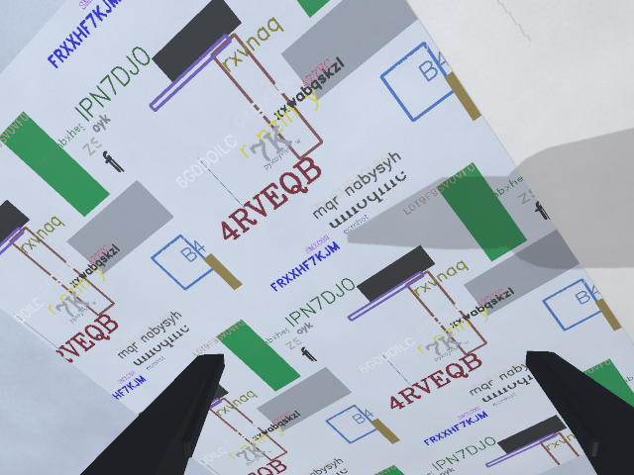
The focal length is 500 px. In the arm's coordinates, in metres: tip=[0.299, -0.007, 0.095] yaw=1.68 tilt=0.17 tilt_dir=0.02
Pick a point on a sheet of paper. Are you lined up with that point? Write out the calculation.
Sheet of paper: pixel (291, 237)
Spot straight below the gripper: (360, 224)
Offset right in the image ≈ -0.028 m
Offset up in the image ≈ -0.005 m
Image right, in the arm's axes = (cos(yaw), sin(yaw)) = (cos(1.68), sin(1.68)) = (-0.109, 0.994)
Image up, in the arm's axes = (-sin(yaw), cos(yaw)) = (-0.994, -0.109)
Move = offset right · image right + offset up · image up = -0.028 · (-0.109, 0.994) + (-0.005) · (-0.994, -0.109) = (0.008, -0.027) m
Goal = tip + move = (0.299, -0.007) + (0.008, -0.027) = (0.307, -0.034) m
Length of the move = √(0.008² + (-0.027)²) = 0.028 m
Lined up (within 0.02 m)? 0.028 ≥ 0.02, so no
